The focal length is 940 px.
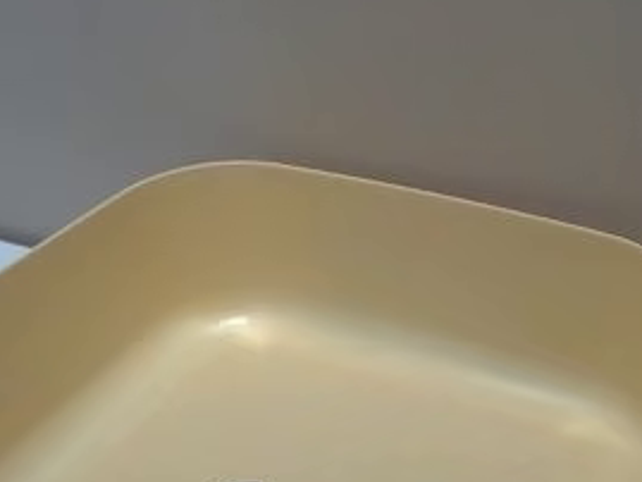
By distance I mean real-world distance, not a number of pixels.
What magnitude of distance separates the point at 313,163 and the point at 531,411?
14.3cm

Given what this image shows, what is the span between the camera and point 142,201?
411 millimetres

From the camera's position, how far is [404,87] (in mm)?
379

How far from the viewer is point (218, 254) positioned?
436 mm

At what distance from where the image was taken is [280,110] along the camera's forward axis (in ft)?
1.351

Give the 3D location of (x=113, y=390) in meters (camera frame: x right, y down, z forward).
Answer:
(-0.087, 0.064, 0.413)

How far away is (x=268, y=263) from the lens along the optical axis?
43.2 centimetres

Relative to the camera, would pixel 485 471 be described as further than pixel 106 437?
No

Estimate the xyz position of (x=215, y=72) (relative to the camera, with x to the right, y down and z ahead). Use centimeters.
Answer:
(-4.4, -7.2, 41.7)

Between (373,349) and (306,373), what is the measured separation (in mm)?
31

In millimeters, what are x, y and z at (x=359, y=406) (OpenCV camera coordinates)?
(17, 71, 398)

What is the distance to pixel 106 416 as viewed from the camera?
40.3cm

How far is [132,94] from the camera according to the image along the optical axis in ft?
1.458

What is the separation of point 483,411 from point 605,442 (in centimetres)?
5.2

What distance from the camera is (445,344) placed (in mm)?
404

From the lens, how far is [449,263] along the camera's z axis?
38.7 cm

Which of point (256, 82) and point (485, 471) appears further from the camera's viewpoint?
point (256, 82)

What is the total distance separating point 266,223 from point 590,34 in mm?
164

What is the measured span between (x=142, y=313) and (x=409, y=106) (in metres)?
0.150

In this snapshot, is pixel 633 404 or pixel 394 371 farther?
pixel 394 371

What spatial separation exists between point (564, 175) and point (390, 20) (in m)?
0.090
